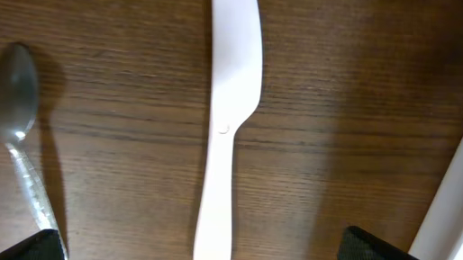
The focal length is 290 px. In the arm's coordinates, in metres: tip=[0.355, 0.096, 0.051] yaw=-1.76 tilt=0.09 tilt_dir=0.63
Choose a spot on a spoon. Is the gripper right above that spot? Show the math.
Spoon: at (13, 94)
Where the gripper would land: (208, 161)
Gap right in the picture ~ -0.089 m
Gap up in the picture ~ 0.036 m
Picture right, in the arm's axes = (cos(yaw), sin(yaw)) = (cos(-1.76), sin(-1.76)) = (-0.188, -0.982)
Picture up, in the arm's axes = (-sin(yaw), cos(yaw)) = (0.982, -0.188)
Move = gap right * picture right + gap up * picture up = -0.089 * (-0.188, -0.982) + 0.036 * (0.982, -0.188) = (0.052, 0.081) m
Goal = tip + move = (0.355, 0.096) + (0.052, 0.081) = (0.407, 0.177) m
Length of the move = sqrt(0.052**2 + 0.081**2) = 0.096 m
Lined up (within 0.02 m)? 0.096 >= 0.02, so no
